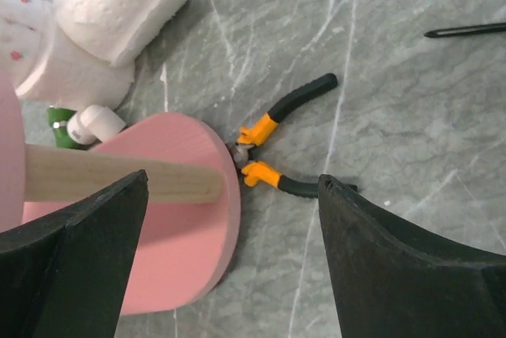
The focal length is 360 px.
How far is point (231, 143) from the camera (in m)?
0.32
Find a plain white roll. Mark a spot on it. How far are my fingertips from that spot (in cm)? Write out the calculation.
Where the fingertips would meet: pixel (230, 181), depth ≈ 14.9 cm
Plain white roll: pixel (72, 82), depth ≈ 38.7 cm
Forward = object depth − fingertip depth = 38.7 − 14.9 = 23.8 cm
Right of the fingertips ≈ -17.9 cm
Down from the fingertips ≈ -7.5 cm
Distance = √(forward² + right² + down²) = √(23.8² + (-17.9)² + (-7.5)²) = 30.7 cm
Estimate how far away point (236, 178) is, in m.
0.30
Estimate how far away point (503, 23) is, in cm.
21.6
